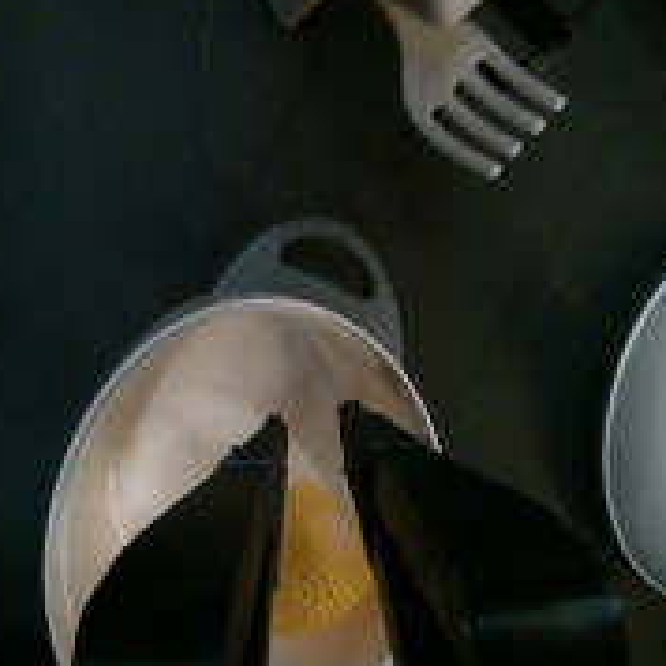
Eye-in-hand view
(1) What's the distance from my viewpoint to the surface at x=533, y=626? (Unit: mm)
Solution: Maybe 72 mm.
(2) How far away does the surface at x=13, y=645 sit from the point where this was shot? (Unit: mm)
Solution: 199 mm or so.
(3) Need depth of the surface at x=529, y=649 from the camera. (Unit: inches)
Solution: Somewhere near 2.8 in.
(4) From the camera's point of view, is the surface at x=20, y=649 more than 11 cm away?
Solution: Yes
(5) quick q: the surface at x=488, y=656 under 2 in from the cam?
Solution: No
